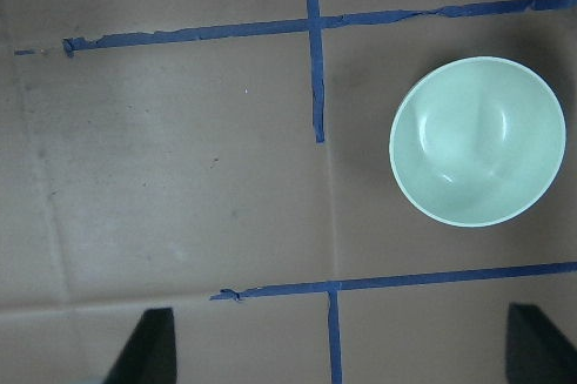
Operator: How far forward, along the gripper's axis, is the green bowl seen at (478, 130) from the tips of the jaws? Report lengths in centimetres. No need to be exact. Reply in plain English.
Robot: The forward offset of the green bowl seen at (478, 130) from the gripper's fingertips along the approach axis is 30 centimetres.
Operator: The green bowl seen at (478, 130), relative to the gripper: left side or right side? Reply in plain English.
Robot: To center on the green bowl seen at (478, 130), the arm must translate right.
